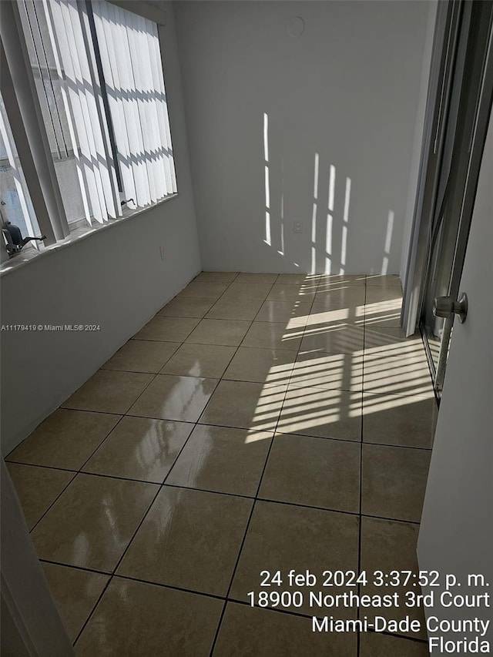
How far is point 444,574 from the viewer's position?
1097 millimetres

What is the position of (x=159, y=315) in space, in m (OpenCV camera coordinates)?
(-0.71, -0.11, 3.53)

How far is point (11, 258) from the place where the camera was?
2094mm

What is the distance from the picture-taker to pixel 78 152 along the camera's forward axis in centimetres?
249

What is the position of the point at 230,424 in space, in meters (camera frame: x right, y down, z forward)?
(-0.08, 0.49, 2.22)

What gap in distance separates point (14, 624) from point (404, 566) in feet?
4.00

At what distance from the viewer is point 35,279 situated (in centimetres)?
220

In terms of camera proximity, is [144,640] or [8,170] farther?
[8,170]

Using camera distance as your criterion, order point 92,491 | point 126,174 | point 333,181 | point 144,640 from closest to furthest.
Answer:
point 144,640, point 92,491, point 126,174, point 333,181

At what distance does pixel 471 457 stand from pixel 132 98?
3.06 meters

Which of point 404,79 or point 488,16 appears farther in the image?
point 404,79

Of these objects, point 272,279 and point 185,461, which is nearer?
point 185,461

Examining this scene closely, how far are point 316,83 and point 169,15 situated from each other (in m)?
1.28

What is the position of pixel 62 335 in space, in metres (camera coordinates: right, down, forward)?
(-1.02, 0.04, 2.42)

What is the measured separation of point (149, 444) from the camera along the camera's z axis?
2111mm

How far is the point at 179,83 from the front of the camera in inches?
146

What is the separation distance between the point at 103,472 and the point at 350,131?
3230 millimetres

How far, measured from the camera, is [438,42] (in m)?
2.36

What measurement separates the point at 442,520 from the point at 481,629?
33cm

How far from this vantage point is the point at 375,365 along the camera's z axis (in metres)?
2.67

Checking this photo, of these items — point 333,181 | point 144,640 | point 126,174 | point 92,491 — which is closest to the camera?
point 144,640

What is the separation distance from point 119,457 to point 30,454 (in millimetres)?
446

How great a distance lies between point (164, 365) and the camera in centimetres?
280
